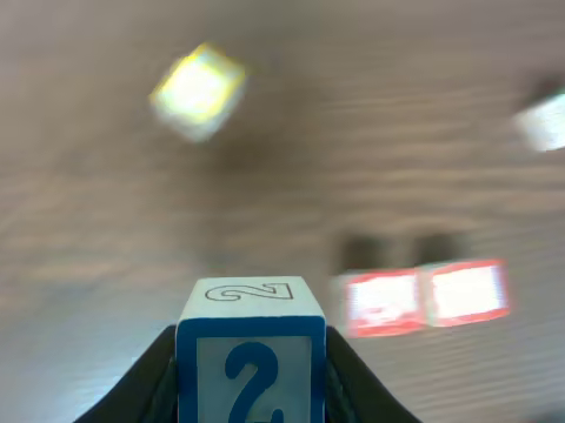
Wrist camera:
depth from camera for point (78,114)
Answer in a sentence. That's 0.211 meters.
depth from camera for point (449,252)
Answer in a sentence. That's 0.239 meters.
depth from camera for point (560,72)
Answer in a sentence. That's 0.271 meters.
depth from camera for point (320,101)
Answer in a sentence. That's 0.238 meters.
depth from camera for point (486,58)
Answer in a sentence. That's 0.263 meters.
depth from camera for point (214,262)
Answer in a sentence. That's 0.213 meters.
